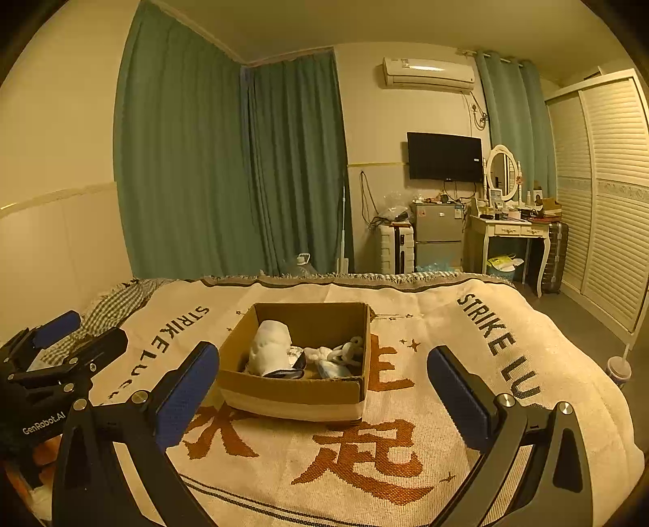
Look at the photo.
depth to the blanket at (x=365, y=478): 22.6 centimeters
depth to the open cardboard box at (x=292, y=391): 28.8 centimeters
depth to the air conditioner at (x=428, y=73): 153.9 centimeters
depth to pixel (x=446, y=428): 26.7 centimeters
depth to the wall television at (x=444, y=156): 185.1 centimeters
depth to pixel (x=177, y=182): 126.7 centimeters
